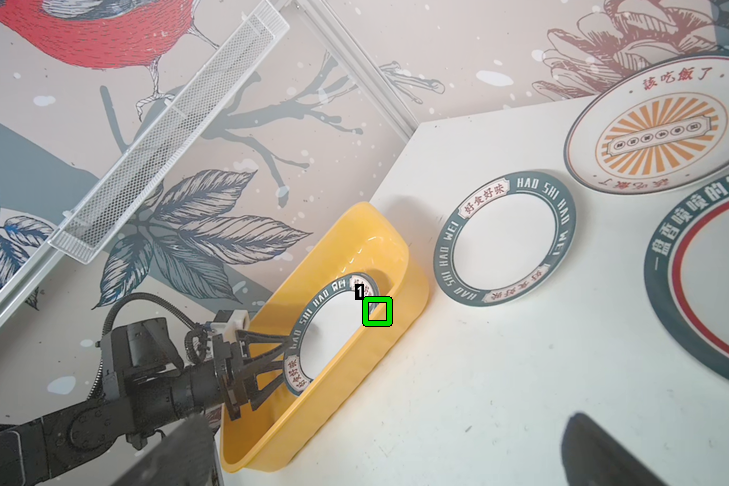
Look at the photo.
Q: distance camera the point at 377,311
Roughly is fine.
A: The distance between the lens and the point at 377,311 is 16 inches.
